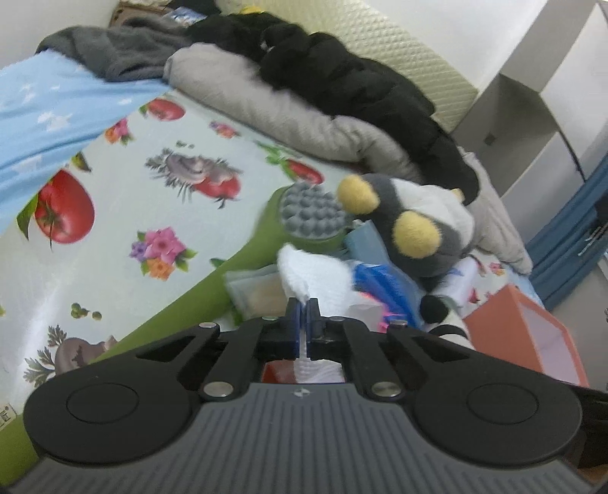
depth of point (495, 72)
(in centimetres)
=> 144.2
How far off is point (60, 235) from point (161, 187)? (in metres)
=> 0.131
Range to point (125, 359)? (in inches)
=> 2.4
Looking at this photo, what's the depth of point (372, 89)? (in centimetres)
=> 52.6
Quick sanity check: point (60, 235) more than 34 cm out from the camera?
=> Nope.
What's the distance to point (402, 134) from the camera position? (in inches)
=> 20.4
